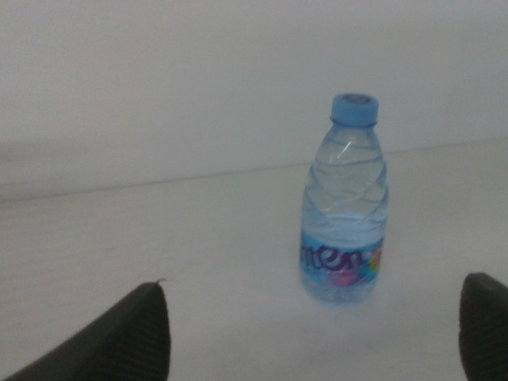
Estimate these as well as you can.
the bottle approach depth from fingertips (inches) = 8.0
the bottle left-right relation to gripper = right
